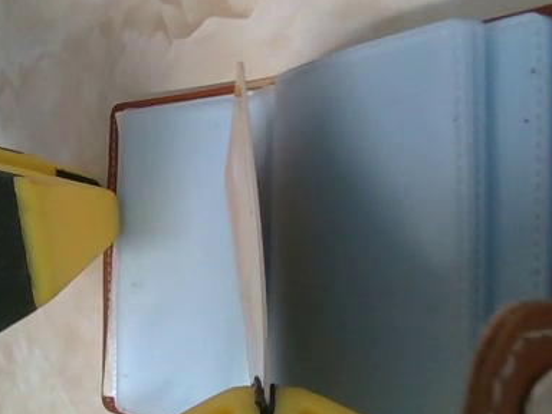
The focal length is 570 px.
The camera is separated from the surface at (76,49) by 221mm.
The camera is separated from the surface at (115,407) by 191mm.
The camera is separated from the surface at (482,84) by 94mm.
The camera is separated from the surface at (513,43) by 92mm.
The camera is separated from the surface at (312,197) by 115mm.
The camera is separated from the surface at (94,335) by 210mm.
